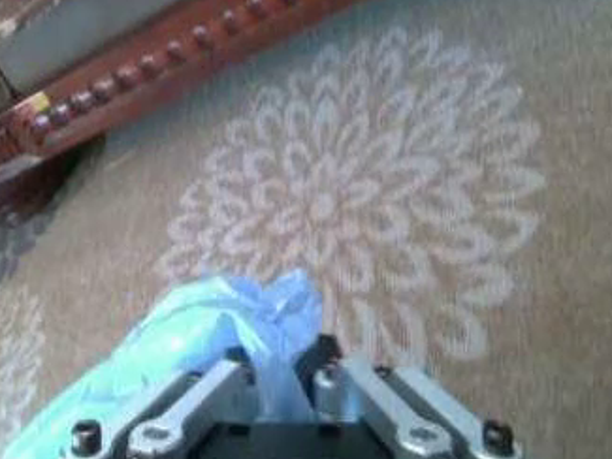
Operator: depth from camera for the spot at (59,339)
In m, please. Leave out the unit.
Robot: 0.782
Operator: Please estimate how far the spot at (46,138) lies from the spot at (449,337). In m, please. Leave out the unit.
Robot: 0.598
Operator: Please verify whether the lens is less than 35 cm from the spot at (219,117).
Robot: no
